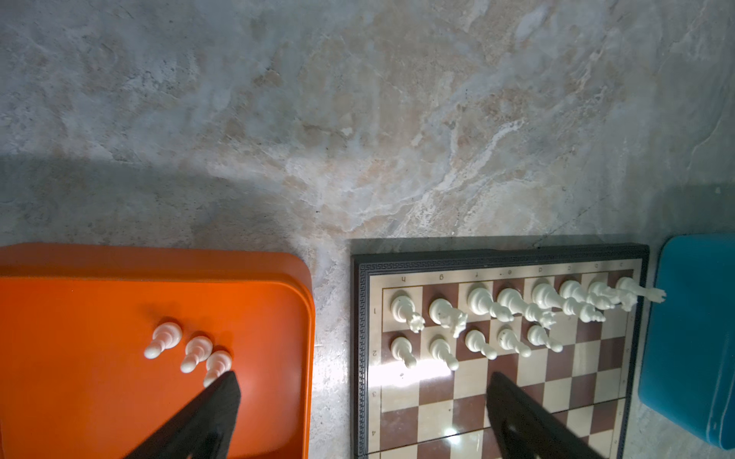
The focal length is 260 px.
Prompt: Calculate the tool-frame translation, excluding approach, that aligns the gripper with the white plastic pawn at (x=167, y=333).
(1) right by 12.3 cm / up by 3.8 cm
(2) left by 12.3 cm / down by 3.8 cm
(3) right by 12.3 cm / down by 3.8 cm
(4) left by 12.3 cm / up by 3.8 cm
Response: 2

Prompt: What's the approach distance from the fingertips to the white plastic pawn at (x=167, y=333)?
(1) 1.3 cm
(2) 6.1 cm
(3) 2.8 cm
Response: 2

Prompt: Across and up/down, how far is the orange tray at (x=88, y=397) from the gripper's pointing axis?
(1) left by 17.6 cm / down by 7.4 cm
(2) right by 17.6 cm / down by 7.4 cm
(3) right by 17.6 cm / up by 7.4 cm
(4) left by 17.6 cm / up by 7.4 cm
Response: 1

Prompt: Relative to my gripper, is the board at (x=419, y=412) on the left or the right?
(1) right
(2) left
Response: 1

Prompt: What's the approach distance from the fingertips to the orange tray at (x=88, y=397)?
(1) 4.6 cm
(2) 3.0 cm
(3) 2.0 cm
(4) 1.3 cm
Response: 1

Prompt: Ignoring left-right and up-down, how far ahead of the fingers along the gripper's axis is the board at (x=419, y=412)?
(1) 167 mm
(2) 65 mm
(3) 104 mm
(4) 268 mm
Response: 2

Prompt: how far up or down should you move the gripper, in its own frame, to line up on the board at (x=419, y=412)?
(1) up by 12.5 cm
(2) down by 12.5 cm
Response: 2

